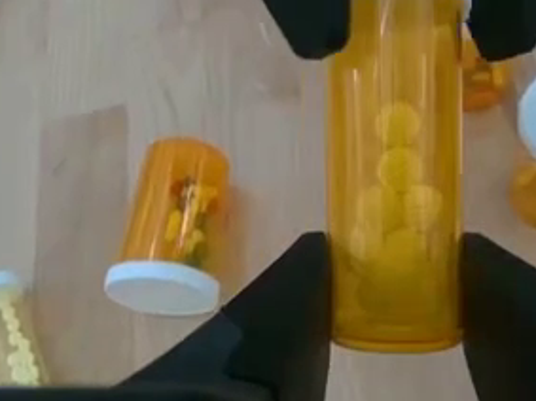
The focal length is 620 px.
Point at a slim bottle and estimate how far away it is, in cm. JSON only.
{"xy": [396, 69], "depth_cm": 9.5}
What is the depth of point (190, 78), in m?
0.33
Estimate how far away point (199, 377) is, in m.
0.06
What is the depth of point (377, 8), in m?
0.10
